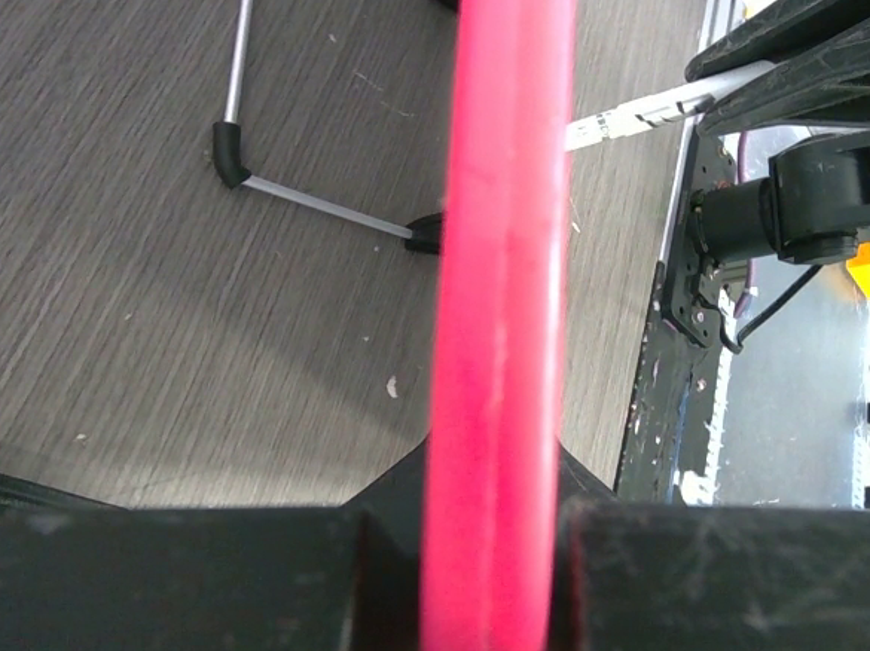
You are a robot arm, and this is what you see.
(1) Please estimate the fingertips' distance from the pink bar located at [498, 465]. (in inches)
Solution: 4.2 in from the fingertips.
